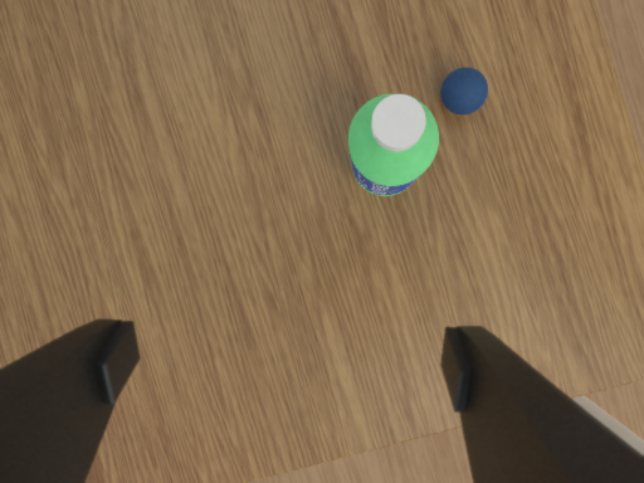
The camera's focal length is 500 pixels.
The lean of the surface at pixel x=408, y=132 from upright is 90°.
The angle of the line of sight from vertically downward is 5°.
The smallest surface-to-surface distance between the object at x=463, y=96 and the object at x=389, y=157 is 1.5 inches.
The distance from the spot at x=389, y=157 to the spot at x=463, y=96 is 5.9 inches.
